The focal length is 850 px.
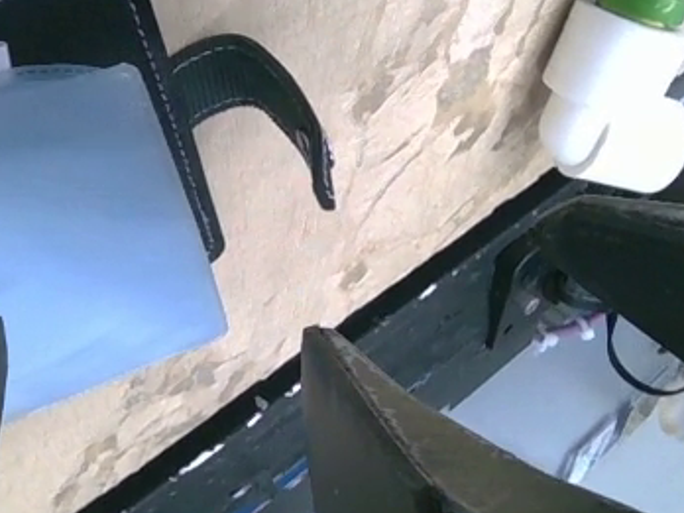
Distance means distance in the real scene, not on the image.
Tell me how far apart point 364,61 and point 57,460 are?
0.143 m

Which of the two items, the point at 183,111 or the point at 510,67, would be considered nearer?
the point at 183,111

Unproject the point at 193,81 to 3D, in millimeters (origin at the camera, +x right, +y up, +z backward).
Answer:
(-32, 38, -180)

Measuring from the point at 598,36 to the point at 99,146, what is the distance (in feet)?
0.652

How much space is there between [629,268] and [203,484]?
0.214 m

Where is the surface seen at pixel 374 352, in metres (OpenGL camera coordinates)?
(0.012, -0.038, -0.350)

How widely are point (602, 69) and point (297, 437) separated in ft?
0.581

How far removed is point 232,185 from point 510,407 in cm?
37.3

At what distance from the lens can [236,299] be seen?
25.5 cm

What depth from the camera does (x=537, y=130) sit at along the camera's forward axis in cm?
34.2

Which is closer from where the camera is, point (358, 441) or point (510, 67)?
point (358, 441)

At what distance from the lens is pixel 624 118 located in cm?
29.2

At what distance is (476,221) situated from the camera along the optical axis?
1.153 ft

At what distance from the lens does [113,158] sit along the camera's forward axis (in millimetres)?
136

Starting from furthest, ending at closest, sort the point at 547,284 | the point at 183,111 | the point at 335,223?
the point at 547,284
the point at 335,223
the point at 183,111

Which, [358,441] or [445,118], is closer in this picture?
[358,441]

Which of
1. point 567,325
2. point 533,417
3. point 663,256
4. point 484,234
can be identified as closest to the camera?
point 663,256

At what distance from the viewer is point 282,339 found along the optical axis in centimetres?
29.5

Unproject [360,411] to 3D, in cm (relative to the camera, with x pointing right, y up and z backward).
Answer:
(0.2, -1.8, -10.4)

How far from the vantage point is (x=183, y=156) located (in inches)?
7.28

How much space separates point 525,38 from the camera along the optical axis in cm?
28.6

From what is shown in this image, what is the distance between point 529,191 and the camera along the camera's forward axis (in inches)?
15.22

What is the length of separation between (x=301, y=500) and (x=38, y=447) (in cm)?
17.6
